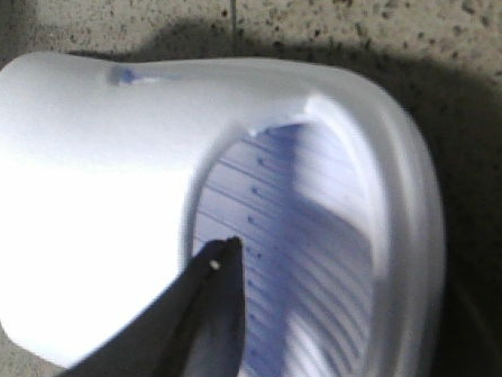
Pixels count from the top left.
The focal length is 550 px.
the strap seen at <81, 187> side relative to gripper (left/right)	Left.
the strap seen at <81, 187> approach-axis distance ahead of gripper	1.1 inches.
